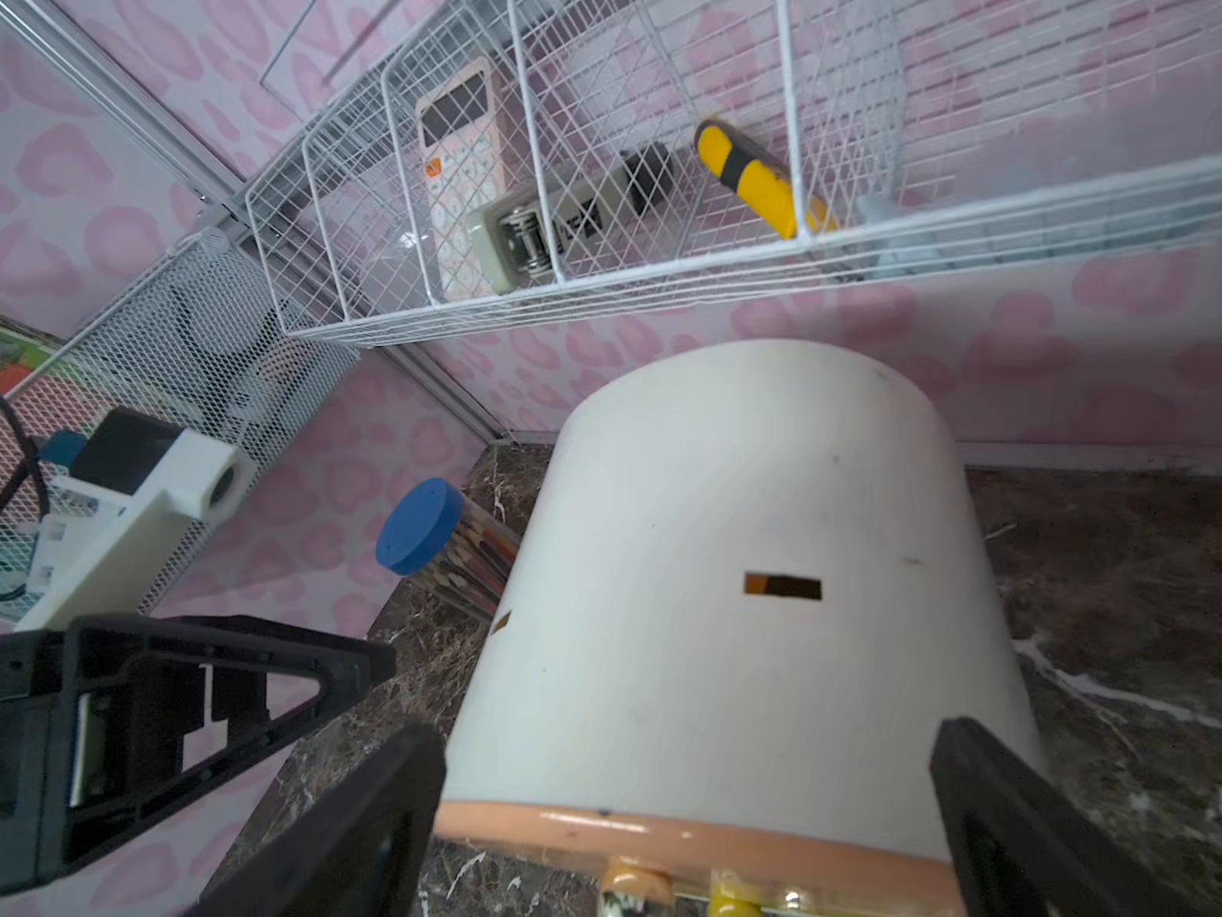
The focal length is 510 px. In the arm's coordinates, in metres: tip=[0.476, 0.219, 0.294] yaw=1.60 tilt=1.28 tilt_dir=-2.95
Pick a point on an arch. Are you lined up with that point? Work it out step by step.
Arch: pixel (731, 594)
Where the gripper would land if lowered vertically: (762, 804)
Error right in the image ~ -0.003 m
Error up in the image ~ 0.050 m
Image right, in the arm's axes = (cos(yaw), sin(yaw)) = (cos(1.60), sin(1.60)) = (-0.029, 1.000)
Image up, in the arm's axes = (-sin(yaw), cos(yaw)) = (-1.000, -0.029)
Move = error right * image right + error up * image up = -0.003 * (-0.029, 1.000) + 0.050 * (-1.000, -0.029) = (-0.050, -0.004) m
New position = tip + move = (0.476, 0.219) + (-0.050, -0.004) = (0.426, 0.215) m
Length of the move = sqrt((-0.050)**2 + (-0.004)**2) = 0.050 m
Lined up (within 0.02 m)? 0.050 >= 0.02, so no
